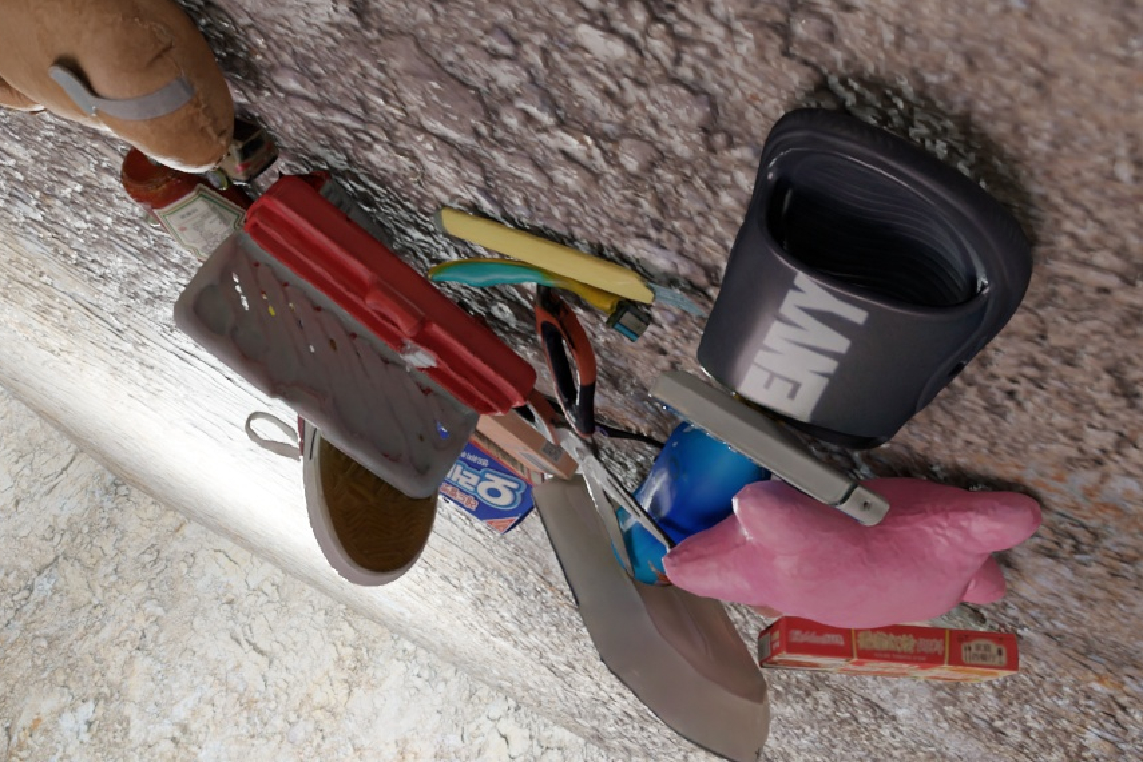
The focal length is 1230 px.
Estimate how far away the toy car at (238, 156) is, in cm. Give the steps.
Endpoints: (258, 122), (220, 188)
Real size ≈ 4.7 cm
Apparent size = √((258 - 220)² + (188 - 122)²) = 76 px
Depth = focal length · real size / apparent size = 1230 · 4.7 / 76 = 76.1 cm
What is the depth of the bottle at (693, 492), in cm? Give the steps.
Endpoints: (634, 577), (753, 460)
Real size ≈ 10.1 cm
Apparent size = √((753 - 634)² + (577 - 460)²) = 167 px
Depth = focal length · real size / apparent size = 1230 · 10.1 / 167 = 74.4 cm
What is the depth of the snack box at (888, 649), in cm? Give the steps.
Endpoints: (757, 641), (1018, 659)
Real size ≈ 17.2 cm
Apparent size = √((1018 - 757)² + (659 - 641)²) = 262 px
Depth = focal length · real size / apparent size = 1230 · 17.2 / 262 = 80.7 cm
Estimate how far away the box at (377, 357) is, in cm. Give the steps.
Endpoints: (224, 241), (469, 437)
Real size ≈ 18.9 cm
Apparent size = √((469 - 224)² + (437 - 241)²) = 314 px
Depth = focal length · real size / apparent size = 1230 · 18.9 / 314 = 74.0 cm
